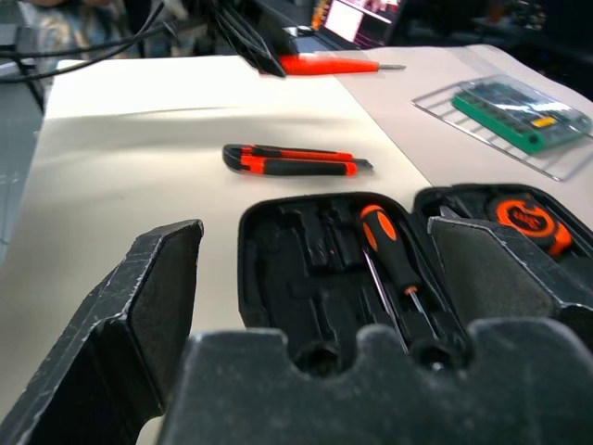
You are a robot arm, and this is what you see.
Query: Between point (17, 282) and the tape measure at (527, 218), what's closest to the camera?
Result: That's point (17, 282).
